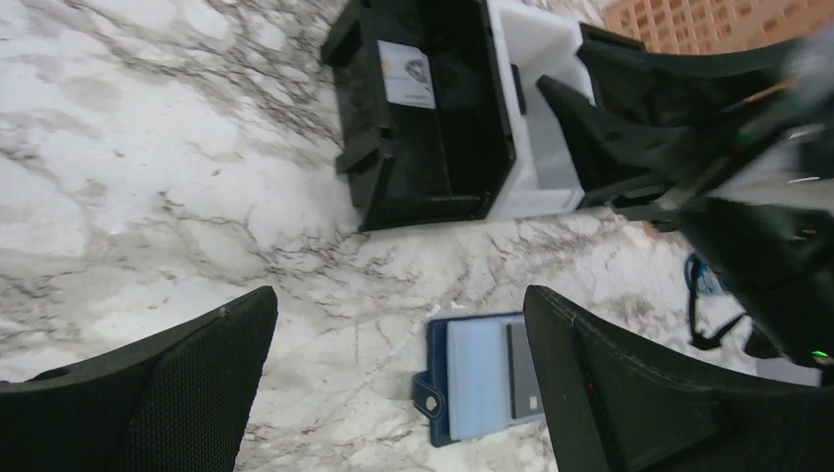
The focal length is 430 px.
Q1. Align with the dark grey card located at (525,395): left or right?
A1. Right.

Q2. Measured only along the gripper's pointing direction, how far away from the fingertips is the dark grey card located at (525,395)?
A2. Roughly 61 mm.

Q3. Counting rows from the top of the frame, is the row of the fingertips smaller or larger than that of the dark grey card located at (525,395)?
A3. Smaller.

